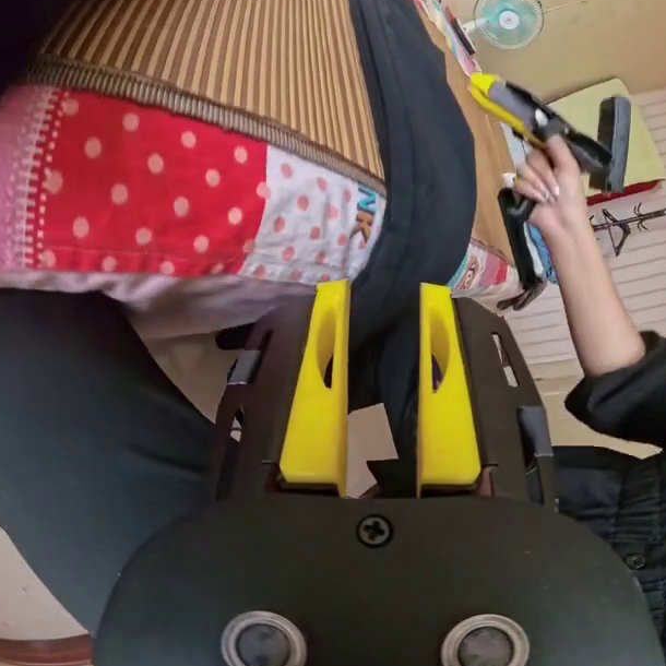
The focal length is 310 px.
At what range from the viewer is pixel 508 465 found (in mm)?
61

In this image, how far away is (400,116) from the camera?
8.52 inches

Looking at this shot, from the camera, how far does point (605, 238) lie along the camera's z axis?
1.666 m

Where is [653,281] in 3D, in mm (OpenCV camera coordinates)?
(2438, -314, 1509)

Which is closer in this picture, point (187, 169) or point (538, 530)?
point (538, 530)

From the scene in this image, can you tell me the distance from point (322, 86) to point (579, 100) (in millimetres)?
2600

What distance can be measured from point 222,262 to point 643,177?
102.52 inches

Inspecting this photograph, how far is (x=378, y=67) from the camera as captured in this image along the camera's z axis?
222mm

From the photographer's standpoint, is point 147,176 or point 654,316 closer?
point 147,176

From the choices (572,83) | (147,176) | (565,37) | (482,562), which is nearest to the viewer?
(482,562)

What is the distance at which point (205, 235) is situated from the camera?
0.446 ft

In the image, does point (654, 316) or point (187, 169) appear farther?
point (654, 316)

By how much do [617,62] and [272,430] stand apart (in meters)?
2.766

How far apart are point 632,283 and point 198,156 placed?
281.3 cm

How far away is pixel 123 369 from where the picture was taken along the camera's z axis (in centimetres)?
13.5

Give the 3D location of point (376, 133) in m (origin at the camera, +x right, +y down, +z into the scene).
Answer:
(0.032, -0.168, 0.226)

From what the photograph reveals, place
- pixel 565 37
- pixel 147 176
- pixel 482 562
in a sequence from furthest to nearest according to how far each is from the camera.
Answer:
pixel 565 37 → pixel 147 176 → pixel 482 562

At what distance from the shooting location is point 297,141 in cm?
15.5

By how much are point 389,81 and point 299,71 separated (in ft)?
0.355

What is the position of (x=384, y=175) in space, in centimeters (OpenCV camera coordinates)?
(3.9, -12.7, 22.6)

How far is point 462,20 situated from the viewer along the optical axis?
0.948 meters

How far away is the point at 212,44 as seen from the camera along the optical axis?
0.371ft

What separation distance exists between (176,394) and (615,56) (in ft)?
8.987
